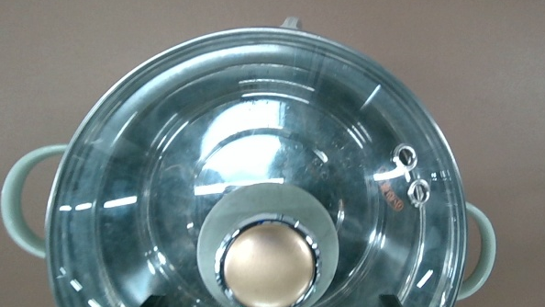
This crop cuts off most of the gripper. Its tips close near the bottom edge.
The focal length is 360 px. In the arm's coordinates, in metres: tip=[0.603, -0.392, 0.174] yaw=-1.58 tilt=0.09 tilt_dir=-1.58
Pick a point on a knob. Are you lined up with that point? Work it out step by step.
Knob: at (269, 267)
Going straight down, the gripper lands at: (274, 302)
Error right in the picture ≈ -0.001 m
Error up in the picture ≈ 0.022 m
Picture right, in the arm's axes = (cos(yaw), sin(yaw)) = (cos(-1.58), sin(-1.58)) = (-0.009, -1.000)
Picture up, in the arm's axes = (-sin(yaw), cos(yaw)) = (1.000, -0.009)
Move = error right × picture right + error up × picture up = -0.001 × (-0.009, -1.000) + 0.022 × (1.000, -0.009) = (0.022, 0.001) m
New position = tip + move = (0.603, -0.392) + (0.022, 0.001) = (0.625, -0.391) m
Distance to move = √(0.022² + 0.001²) = 0.022 m
Lined up (within 0.02 m)? 0.022 ≥ 0.02, so no
